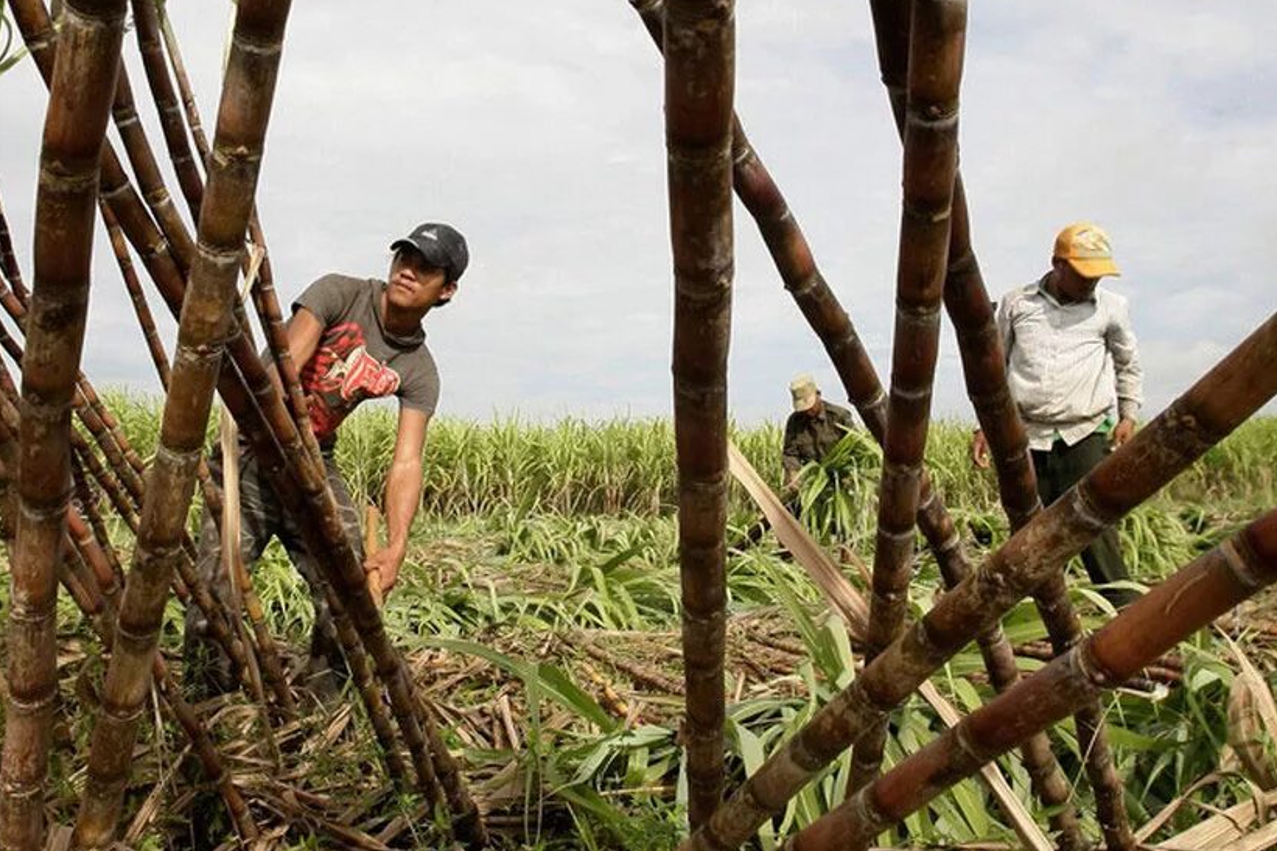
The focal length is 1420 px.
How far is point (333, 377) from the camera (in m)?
4.452
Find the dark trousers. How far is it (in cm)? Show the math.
Location: (293, 542)
Edges: (241, 451), (347, 671)
Size in the image = sqrt((347 - 241)^2 + (671 - 451)^2) = 244 px
Physical size ≈ 76.4 cm
Distance = focal length * physical size / size in the image = 1420 * 76.4 / 244 = 444.6 cm
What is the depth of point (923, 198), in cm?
153.9
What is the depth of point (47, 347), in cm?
143.5
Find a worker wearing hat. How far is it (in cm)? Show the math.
Location: (355, 372)
Edges: (310, 683), (416, 227)
Size in the image = sqrt((416 - 310)^2 + (683 - 227)^2) = 468 px
Physical size ≈ 151.7 cm
Distance = focal length * physical size / size in the image = 1420 * 151.7 / 468 = 460.3 cm
